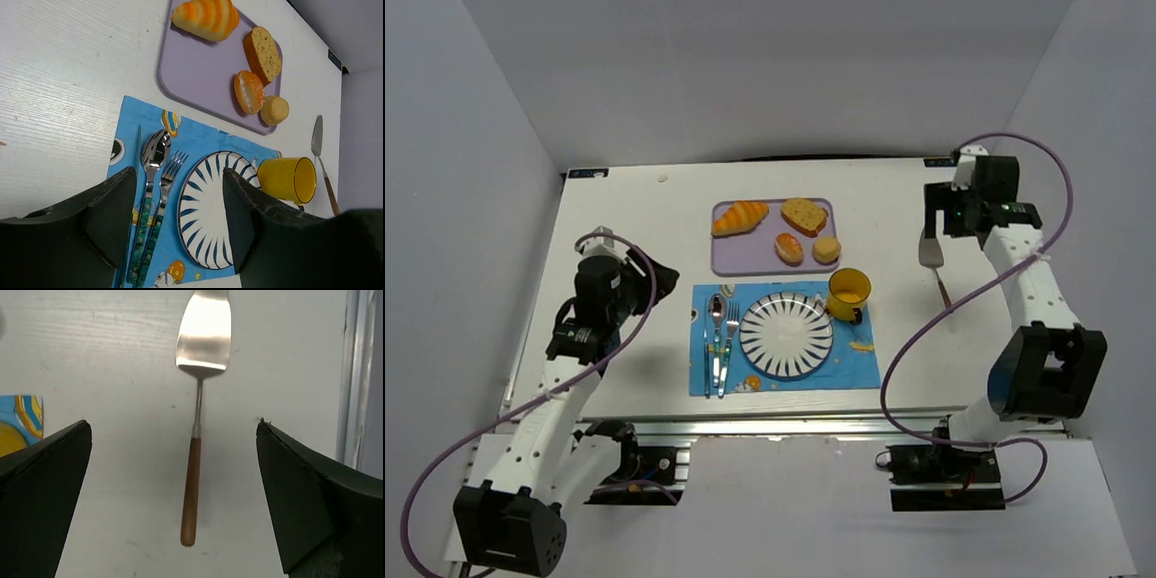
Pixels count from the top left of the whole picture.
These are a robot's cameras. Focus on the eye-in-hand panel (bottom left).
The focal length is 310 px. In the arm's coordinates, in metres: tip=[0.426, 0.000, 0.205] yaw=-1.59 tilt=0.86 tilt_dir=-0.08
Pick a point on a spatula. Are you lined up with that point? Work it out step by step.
Spatula: at (202, 334)
Spot straight below the gripper: (168, 405)
Gap right in the image ≈ 0.037 m
Gap up in the image ≈ 0.078 m
Image right, in the arm's axes = (cos(yaw), sin(yaw)) = (cos(-1.59), sin(-1.59)) = (-0.019, -1.000)
Image up, in the arm's axes = (-sin(yaw), cos(yaw)) = (1.000, -0.019)
Move = gap right * image right + gap up * image up = 0.037 * (-0.019, -1.000) + 0.078 * (1.000, -0.019) = (0.077, -0.038) m
New position = tip + move = (0.426, 0.000) + (0.077, -0.038) = (0.503, -0.038) m
Length of the move = sqrt(0.077^2 + (-0.038)^2) = 0.086 m
Lined up (within 0.02 m)? 0.086 >= 0.02, so no
